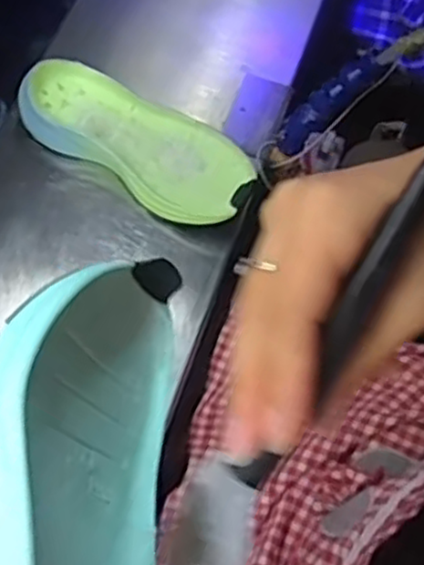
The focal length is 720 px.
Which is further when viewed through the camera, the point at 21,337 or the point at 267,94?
the point at 267,94

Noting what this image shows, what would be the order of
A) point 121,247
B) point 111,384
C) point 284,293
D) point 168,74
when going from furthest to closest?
point 168,74, point 121,247, point 111,384, point 284,293

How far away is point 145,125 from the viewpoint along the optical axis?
632 mm

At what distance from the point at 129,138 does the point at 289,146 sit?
142 millimetres

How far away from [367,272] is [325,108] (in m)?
0.363

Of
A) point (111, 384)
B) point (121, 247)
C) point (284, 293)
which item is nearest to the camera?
point (284, 293)

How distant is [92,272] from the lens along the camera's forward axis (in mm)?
269

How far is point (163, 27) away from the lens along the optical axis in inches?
27.52

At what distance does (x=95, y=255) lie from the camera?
24.01 inches

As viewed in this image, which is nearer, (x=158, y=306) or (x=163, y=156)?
(x=158, y=306)

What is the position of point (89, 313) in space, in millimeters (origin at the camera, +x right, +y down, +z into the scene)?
(-46, 11, 275)

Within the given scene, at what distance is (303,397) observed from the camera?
0.223m

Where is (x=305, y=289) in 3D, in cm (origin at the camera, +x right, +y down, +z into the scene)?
(2.8, 0.1, 22.1)

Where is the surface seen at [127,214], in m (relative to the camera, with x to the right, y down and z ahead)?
(-0.074, -0.060, 0.623)

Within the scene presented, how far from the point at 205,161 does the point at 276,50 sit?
0.159 m

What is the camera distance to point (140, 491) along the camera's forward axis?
272 millimetres

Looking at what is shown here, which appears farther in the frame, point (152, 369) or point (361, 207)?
point (152, 369)

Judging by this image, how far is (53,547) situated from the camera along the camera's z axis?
23.0 centimetres

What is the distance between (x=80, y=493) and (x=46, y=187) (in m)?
0.422

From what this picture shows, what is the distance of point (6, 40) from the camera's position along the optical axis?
75.2cm

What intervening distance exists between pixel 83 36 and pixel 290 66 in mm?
203

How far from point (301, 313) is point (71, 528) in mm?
100

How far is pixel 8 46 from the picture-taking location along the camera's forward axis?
74.7 centimetres
